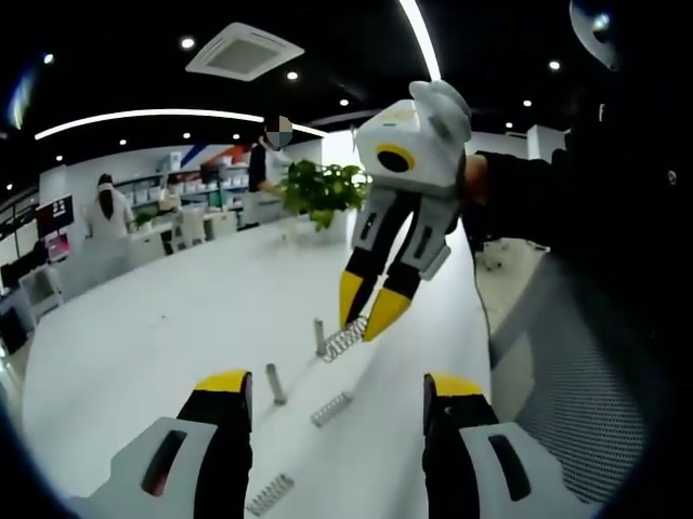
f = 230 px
Q1. Which one is closer up, the spot at x=338, y=403 or the spot at x=344, y=200?
A1. the spot at x=338, y=403

Q2. what is distance between the spot at x=344, y=200 and the spot at x=338, y=403
A2. 72.3 cm

Q3. Compute the depth of the spot at x=250, y=329 in camera coordinates.
A3. 36.2 cm

Q4. depth from camera for the spot at x=172, y=184
A4. 335.4 cm

Q5. Need depth of the spot at x=332, y=244 from the camera.
A5. 86.3 cm

Q6. How far is the spot at x=175, y=267 from where the picture was taken?
A6. 69.8 cm

Q7. Depth to the spot at x=426, y=275, please.
A7. 16.0 cm

Q8. Find the real distance, not the image one, between the spot at x=172, y=184 and the spot at x=332, y=244.
A8. 441.1 cm

